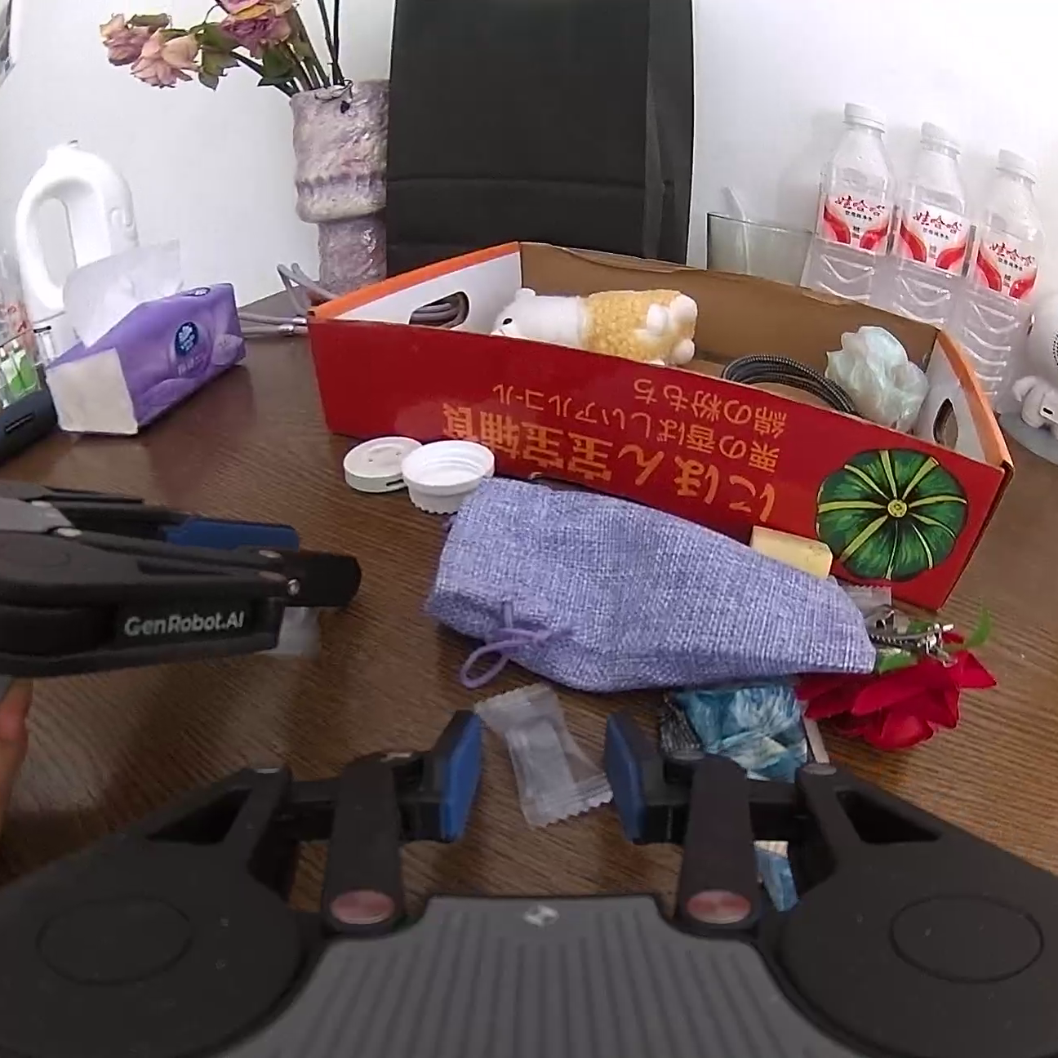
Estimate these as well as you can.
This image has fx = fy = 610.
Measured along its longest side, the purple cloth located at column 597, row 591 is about 12 cm.
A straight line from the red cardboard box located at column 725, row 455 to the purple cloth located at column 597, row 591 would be 8 cm long.
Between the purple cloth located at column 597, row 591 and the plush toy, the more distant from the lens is the plush toy.
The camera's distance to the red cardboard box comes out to 22 cm.
